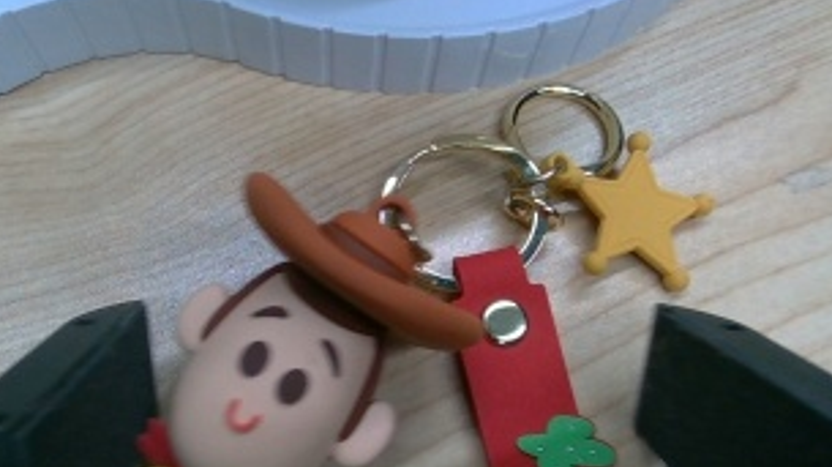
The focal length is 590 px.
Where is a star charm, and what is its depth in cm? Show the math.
Position in the image: (628, 211)
Edge pixels: (548, 185), (686, 218)
Size in pixels = sqrt((686 - 548)^2 + (218 - 185)^2) = 142 px
True size: about 2.6 cm
Distance from the camera = focal length * true size / size in pixels = 590 * 2.6 / 142 = 10.8 cm
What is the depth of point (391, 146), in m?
0.117
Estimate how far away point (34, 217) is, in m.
0.112
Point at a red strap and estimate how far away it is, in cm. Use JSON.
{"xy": [508, 400], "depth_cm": 9.7}
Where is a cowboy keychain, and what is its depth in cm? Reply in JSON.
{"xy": [290, 383], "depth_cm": 7.9}
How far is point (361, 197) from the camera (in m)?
0.114
